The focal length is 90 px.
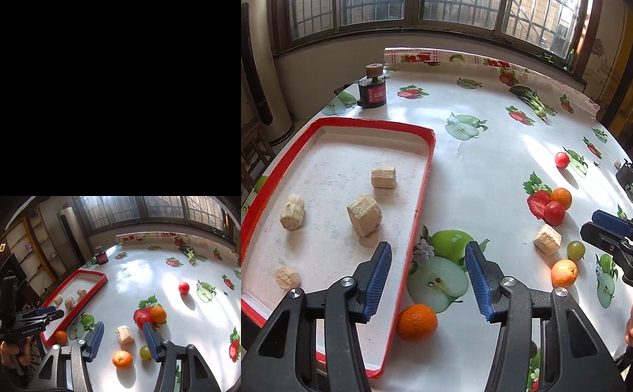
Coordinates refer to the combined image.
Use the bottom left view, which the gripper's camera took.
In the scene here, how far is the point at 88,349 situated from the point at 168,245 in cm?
59.5

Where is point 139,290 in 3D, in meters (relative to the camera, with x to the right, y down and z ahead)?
(0.045, -0.026, 0.257)

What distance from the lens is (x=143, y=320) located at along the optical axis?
0.166 meters

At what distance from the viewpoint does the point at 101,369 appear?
0.143 meters

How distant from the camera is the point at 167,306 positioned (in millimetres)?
200

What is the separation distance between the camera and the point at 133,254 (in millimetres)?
436

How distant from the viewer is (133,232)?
1.176 metres

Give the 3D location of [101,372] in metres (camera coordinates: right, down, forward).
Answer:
(-0.042, 0.143, 0.138)

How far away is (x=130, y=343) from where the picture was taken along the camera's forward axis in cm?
16.9

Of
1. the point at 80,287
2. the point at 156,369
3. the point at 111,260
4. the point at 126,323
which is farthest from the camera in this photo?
the point at 111,260

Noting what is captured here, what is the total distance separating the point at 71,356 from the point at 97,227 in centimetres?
232.6

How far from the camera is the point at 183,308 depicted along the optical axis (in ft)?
0.606

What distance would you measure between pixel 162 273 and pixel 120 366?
0.284 m

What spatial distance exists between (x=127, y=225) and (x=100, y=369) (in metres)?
1.649

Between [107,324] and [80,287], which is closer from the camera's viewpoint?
[107,324]

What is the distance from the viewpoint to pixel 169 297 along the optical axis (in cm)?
21.4

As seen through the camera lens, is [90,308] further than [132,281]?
No
